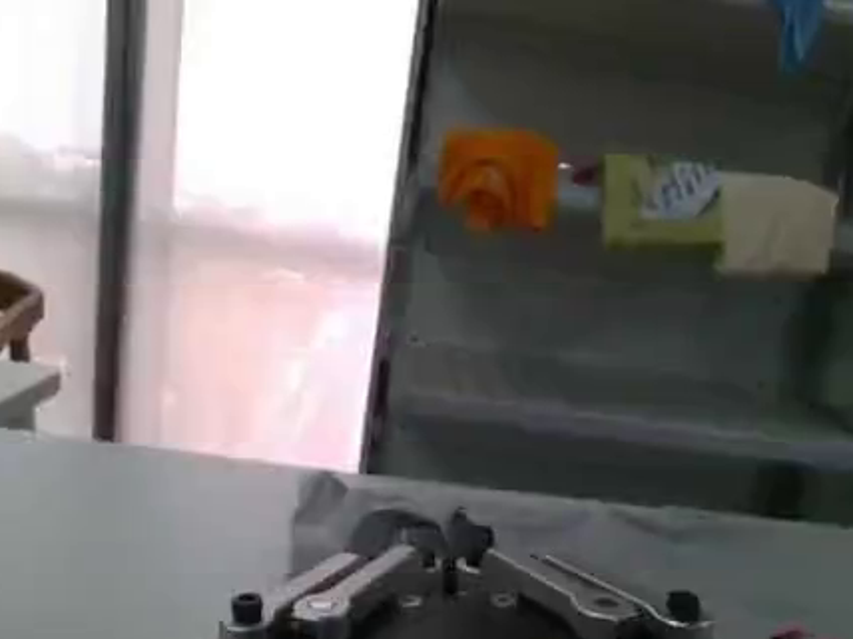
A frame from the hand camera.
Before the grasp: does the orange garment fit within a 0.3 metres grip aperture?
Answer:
yes
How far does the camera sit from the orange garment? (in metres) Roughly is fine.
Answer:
0.98
